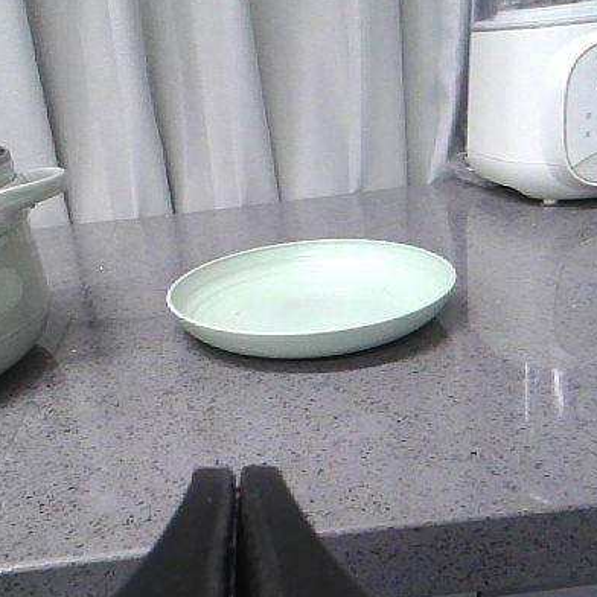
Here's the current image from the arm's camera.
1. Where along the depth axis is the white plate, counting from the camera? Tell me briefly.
Roughly 55.7 centimetres.
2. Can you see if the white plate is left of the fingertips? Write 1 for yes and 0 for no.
0
